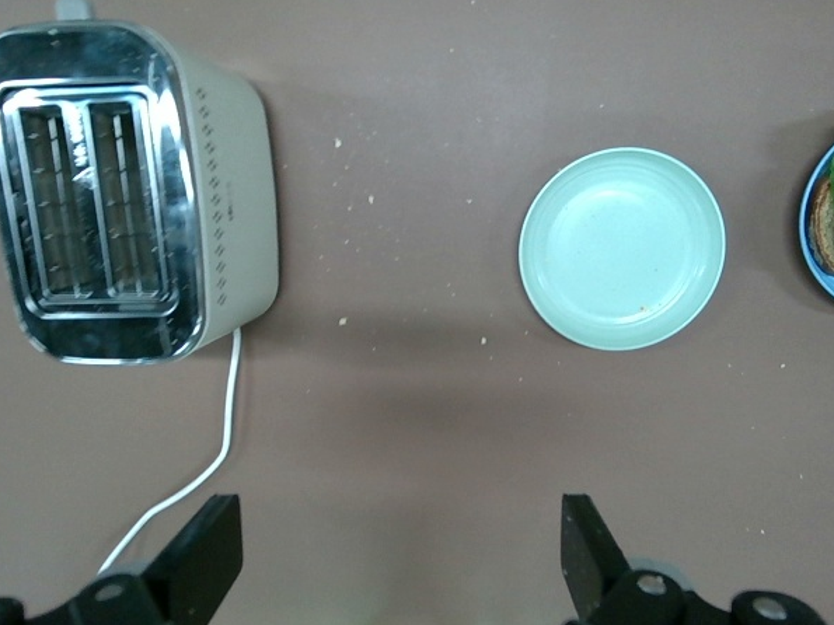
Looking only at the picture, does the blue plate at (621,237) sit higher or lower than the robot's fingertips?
In the picture, the blue plate at (621,237) appears higher than the robot's fingertips.
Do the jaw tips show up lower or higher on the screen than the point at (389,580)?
In the image, the jaw tips appear higher than the point at (389,580).
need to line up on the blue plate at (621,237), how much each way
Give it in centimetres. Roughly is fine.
19 centimetres to the right and 9 centimetres up.
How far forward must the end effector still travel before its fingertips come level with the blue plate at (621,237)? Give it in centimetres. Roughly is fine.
That'd be 38 centimetres.
